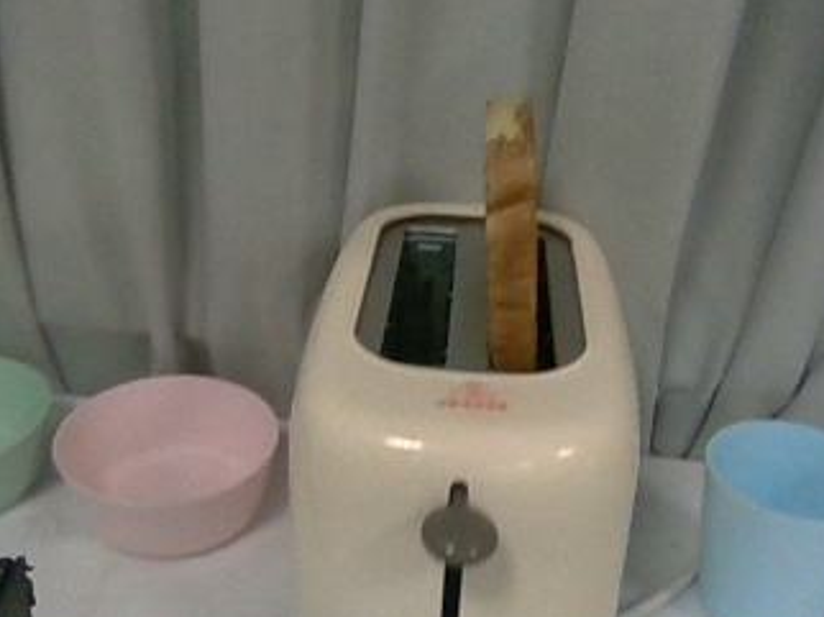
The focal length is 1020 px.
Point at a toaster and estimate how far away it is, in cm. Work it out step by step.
Location: (461, 495)
Opposite edges: (289, 483), (632, 487)
Apparent span = √((632 − 289)² + (487 − 483)²) = 343 px
Actual span ≈ 12.1 cm
Depth = focal length × actual span / apparent span = 1020 × 12.1 / 343 = 36.0 cm
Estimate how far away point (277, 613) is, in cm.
48.3
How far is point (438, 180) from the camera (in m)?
0.50
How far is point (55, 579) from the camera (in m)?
0.50
